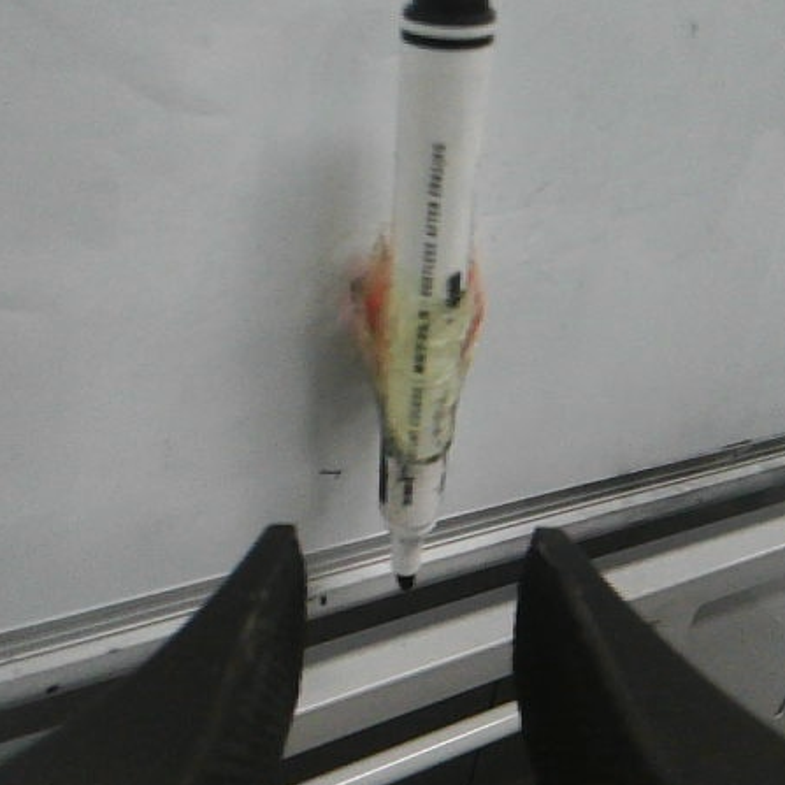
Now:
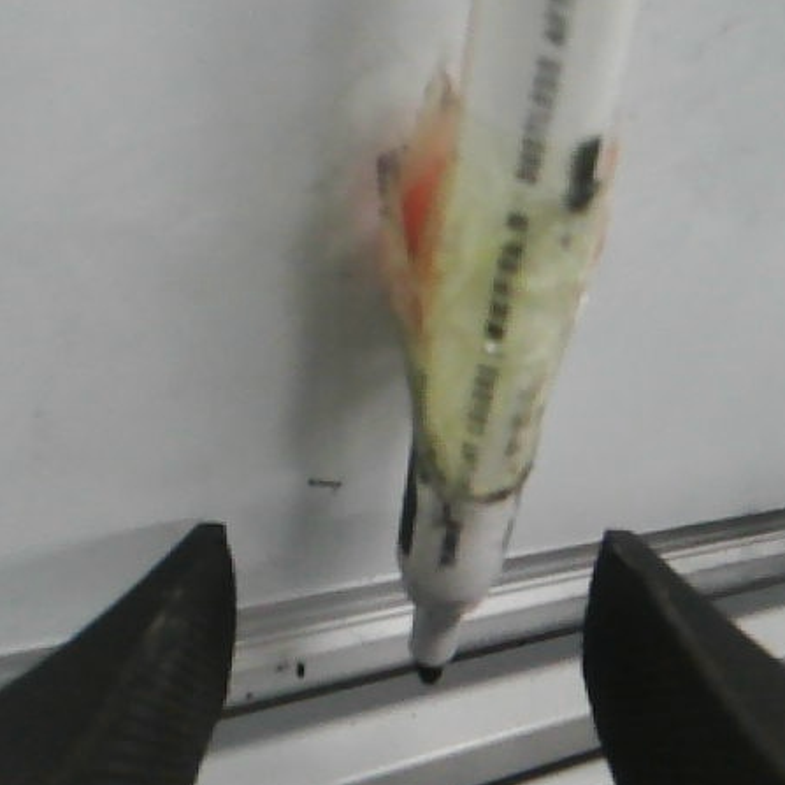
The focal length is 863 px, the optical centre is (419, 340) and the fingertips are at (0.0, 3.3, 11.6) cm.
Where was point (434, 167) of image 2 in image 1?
[381, 288]
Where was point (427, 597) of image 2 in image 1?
[399, 528]
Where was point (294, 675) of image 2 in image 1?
[319, 603]
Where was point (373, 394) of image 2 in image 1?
[356, 412]
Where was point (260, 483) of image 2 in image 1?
[292, 474]
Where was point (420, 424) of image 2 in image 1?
[385, 423]
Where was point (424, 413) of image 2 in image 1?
[386, 417]
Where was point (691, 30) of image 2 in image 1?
[519, 193]
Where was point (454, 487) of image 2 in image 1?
[406, 457]
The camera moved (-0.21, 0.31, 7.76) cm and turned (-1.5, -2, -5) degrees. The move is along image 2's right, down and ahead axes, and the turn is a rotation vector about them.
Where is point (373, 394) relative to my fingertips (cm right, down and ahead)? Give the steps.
Same point in image 1: (356, 412)
Lens distortion: small
Without the rotation = (356, 412) rotated by (1.5, 2, 5) degrees = (381, 385)
Shift in y = 385 - 394 = -9 px, too small to triangulate
Depth by eye ≈ 11.9 cm
Right of the camera = (x - centre x) · depth / focal length = (373 - 419) · 11.9 / 863 = -0.6 cm
Down from the camera = (y - centre y) · depth / focal length = (394 - 340) · 11.9 / 863 = 0.7 cm
From the fingertips = (right, down, depth) - fingertips = (-0.6, 0.7, 11.9) - (0.0, 3.3, 11.6) = (-0.6, -2.6, 0.3) cm
Between the fingers? no
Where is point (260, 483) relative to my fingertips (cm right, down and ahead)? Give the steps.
Same point in image 1: (292, 474)
Lens distortion: small
Without the rotation = (292, 474) rotated by (1.5, 2, 5) degrees = (313, 440)
Shift in x = 313 - 260 = 53 px
Pixels from centre = 313 - 419 = -106 px
Depth = (focal length · move right - pixels from centre · move ahead) / shift = (863 · (-0.21) - (-106) · 7.76) / 53 = (-181.23 - (-822.56)) / 53 = 641.33 / 53 = 12.1 cm
Right of the camera = (x - centre x) · depth / focal length = (260 - 419) · 12.1 / 863 = -2.2 cm
Down from the camera = (y - centre y) · depth / focal length = (483 - 340) · 12.1 / 863 = 2.0 cm
From the fingertips = (right, down, depth) - fingertips = (-2.2, 2.0, 12.1) - (0.0, 3.3, 11.6) = (-2.2, -1.3, 0.5) cm
Between the fingers? maybe
